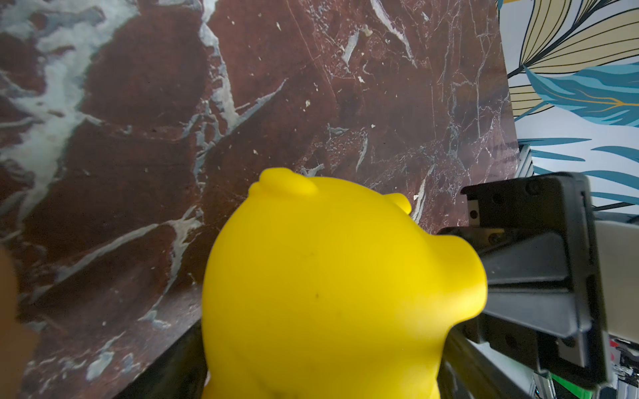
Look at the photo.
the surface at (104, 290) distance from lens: 4.4 in
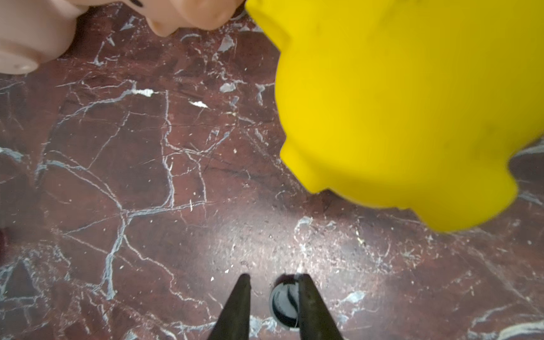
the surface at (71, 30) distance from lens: 6.9 in
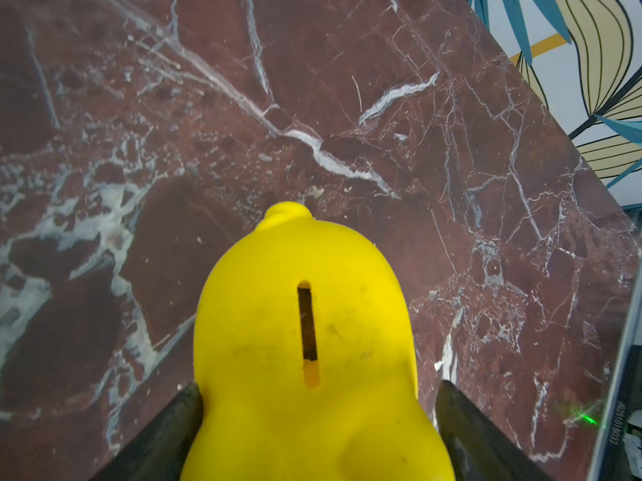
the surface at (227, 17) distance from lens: 8.6 in
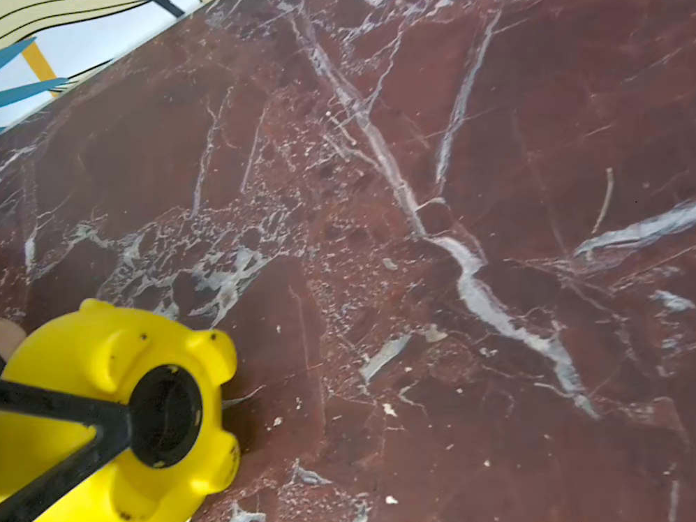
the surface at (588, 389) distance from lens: 8.2 in
